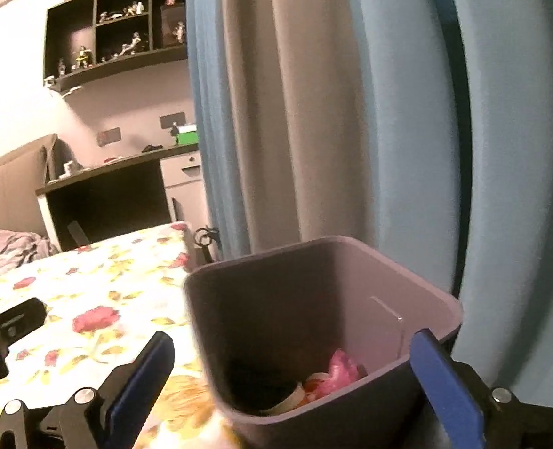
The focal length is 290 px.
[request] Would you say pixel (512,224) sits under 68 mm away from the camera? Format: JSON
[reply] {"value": false}
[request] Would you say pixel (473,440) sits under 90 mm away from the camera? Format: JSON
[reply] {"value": true}
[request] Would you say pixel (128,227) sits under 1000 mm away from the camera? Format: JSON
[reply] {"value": false}
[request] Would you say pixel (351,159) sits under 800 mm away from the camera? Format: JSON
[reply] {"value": true}
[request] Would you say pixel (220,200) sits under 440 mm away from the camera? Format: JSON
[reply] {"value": false}
